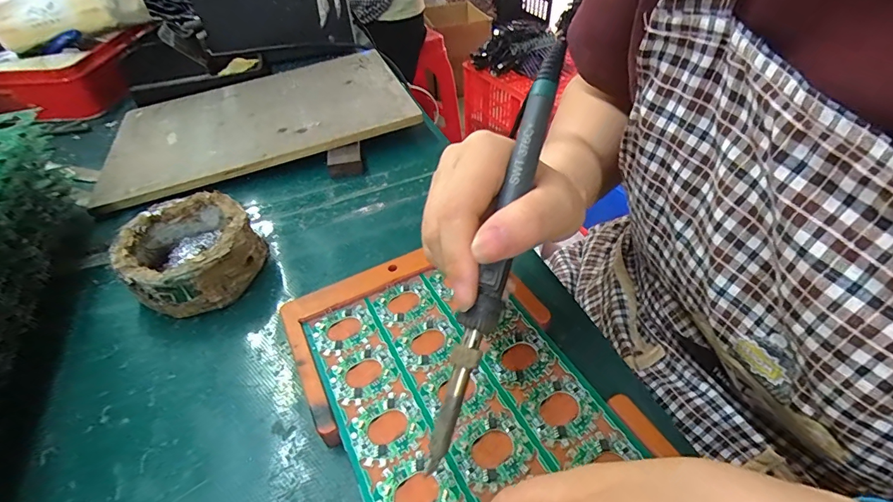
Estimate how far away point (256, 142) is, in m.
0.456
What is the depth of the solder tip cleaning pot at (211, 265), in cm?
29.5
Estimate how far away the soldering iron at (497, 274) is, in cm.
19.4
